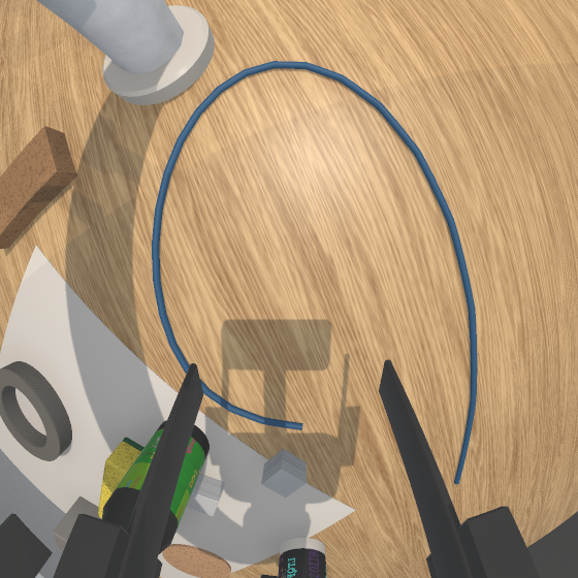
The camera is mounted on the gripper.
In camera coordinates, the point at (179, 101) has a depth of 18.1cm.
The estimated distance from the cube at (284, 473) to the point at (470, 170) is 26.5cm.
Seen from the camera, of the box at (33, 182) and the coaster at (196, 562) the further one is the coaster.
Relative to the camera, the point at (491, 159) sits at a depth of 17.9cm.
